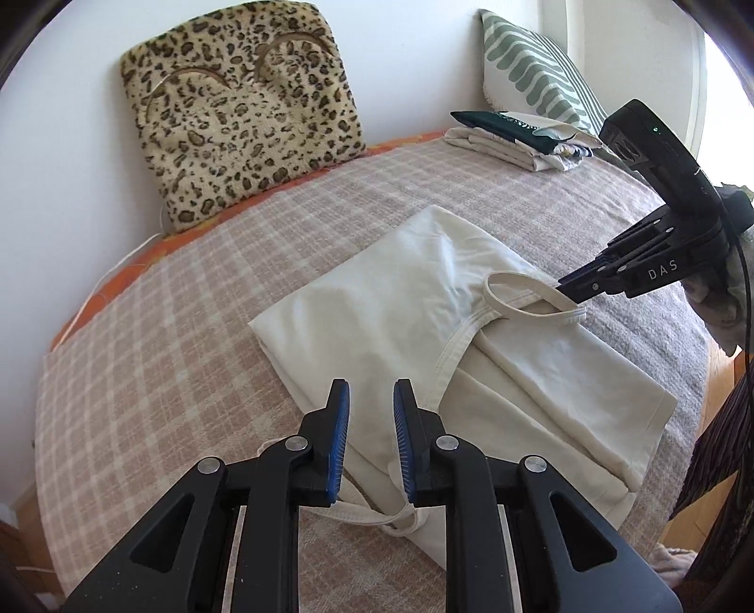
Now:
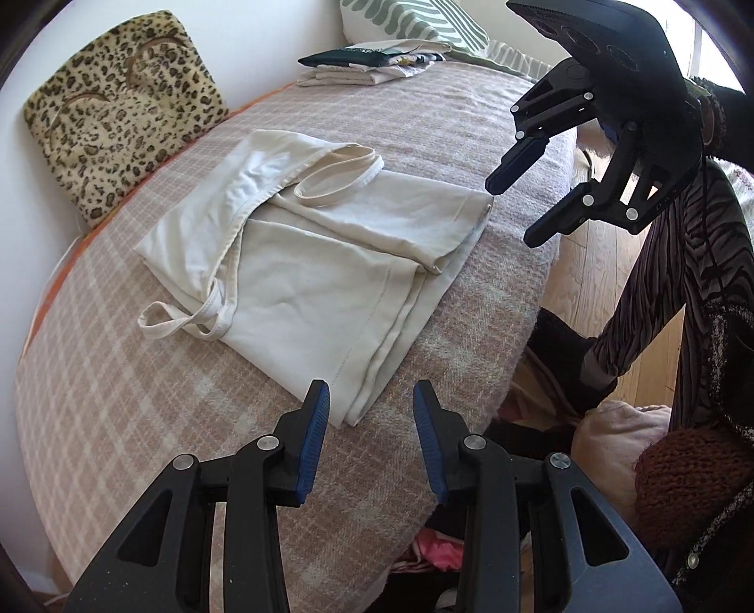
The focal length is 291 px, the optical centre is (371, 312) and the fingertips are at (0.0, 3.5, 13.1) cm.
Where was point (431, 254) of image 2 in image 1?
[638, 478]
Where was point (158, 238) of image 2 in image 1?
[295, 327]
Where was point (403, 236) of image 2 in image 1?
[617, 449]
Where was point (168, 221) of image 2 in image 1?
[312, 305]
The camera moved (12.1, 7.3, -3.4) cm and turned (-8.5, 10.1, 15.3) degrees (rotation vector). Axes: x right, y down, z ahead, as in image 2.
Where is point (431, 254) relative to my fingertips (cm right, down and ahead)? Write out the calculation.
In image 1: (638, 478)
Lens distortion: too large to triangulate
Depth by eye ~ 17.7 cm
Right of the camera = (x - centre x) * depth / focal length = (431 - 371) * 17.7 / 291 = 3.6 cm
Down from the camera = (y - centre y) * depth / focal length = (254 - 312) * 17.7 / 291 = -3.5 cm
From the fingertips = (right, down, depth) - fingertips = (3.6, -3.5, 17.7) - (0.0, 3.5, 13.1) = (3.6, -7.0, 4.6) cm
Between the fingers? no
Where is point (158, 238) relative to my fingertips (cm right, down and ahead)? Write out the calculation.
In image 1: (295, 327)
Lens distortion: too large to triangulate
Depth by eye ~ 22.0 cm
Right of the camera ~ -20.8 cm
Down from the camera ~ -7.2 cm
From the fingertips = (right, down, depth) - fingertips = (-20.8, -7.2, 22.0) - (0.0, 3.5, 13.1) = (-20.8, -10.7, 8.9) cm
Between the fingers? no
